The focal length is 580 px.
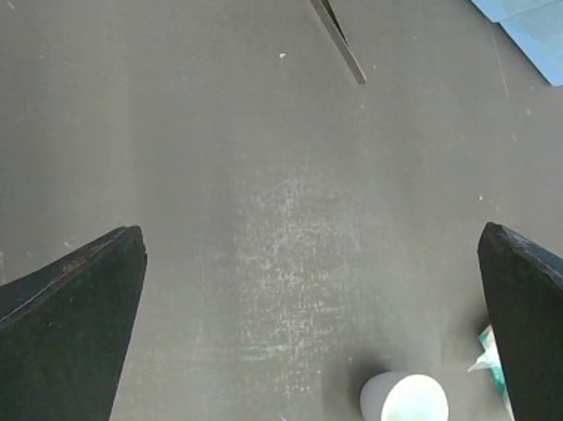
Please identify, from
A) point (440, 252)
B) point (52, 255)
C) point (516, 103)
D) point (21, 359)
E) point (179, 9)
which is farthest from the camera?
point (516, 103)

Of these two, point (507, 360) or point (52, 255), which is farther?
point (52, 255)

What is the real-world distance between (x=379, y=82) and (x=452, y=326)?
0.17 m

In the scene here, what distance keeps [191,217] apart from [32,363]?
0.22m

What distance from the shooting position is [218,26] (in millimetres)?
321

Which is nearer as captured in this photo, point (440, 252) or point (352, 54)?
point (352, 54)

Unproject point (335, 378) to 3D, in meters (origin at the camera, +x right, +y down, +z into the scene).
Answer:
(0.032, 0.099, 0.350)

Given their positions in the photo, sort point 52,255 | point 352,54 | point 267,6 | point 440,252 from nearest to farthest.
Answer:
1. point 52,255
2. point 267,6
3. point 352,54
4. point 440,252

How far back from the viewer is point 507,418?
0.40 metres

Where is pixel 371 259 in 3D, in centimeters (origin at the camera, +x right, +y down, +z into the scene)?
(5.6, 3.0, 35.9)

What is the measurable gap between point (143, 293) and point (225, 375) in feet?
0.21

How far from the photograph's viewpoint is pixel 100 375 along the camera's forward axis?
12.4 centimetres

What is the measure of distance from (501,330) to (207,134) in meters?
0.22

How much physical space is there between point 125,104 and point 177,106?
27mm

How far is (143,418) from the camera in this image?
30.6 centimetres

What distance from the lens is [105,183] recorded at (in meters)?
0.30

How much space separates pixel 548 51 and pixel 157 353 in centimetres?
31.8

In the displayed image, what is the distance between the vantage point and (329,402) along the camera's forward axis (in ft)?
1.14

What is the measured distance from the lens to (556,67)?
397 mm

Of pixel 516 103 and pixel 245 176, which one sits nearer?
pixel 245 176

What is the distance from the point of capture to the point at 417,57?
14.74 inches

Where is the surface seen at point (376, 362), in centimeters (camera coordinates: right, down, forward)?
(5.8, 9.2, 36.1)

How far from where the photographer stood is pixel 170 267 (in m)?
0.31
